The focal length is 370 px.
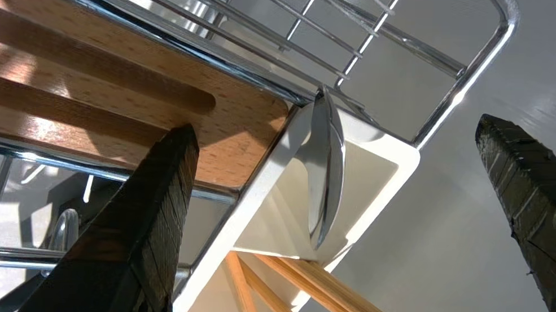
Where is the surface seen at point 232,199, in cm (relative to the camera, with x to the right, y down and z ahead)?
(-1.8, 1.7, 14.5)

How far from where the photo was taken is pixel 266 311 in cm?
20.4

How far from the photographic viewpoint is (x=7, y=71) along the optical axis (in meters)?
0.10

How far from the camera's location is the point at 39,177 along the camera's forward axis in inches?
29.50

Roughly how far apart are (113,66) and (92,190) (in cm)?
67.8

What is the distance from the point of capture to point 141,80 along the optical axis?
0.11 meters

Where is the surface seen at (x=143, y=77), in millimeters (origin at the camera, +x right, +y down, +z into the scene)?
(-40, -23, 112)

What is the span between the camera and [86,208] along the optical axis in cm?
68.2

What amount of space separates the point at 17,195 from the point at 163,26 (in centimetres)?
81.0

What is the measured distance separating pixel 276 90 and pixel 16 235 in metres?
0.88

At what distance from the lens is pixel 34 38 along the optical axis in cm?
9.9

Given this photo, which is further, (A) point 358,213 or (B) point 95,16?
(A) point 358,213

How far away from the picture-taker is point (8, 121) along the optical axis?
0.11 m

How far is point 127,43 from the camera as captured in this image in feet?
0.35

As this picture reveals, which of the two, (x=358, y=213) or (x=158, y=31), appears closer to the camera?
(x=158, y=31)

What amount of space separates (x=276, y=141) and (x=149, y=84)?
0.05 metres

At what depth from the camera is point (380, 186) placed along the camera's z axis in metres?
0.17

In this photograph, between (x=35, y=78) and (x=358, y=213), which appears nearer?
(x=35, y=78)

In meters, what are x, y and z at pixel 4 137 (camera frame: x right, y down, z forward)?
(-0.077, -0.005, 0.110)

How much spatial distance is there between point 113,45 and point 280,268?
0.441ft
